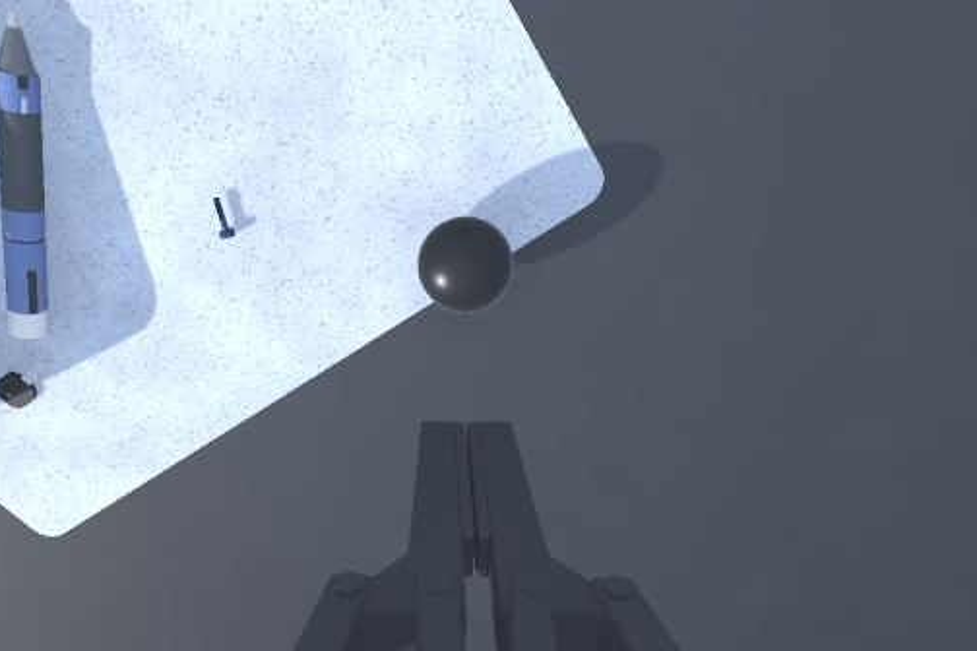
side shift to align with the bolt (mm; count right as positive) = -104
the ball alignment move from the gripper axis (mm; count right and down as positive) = 6, -8
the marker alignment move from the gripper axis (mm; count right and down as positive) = -186, -36
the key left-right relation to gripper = left
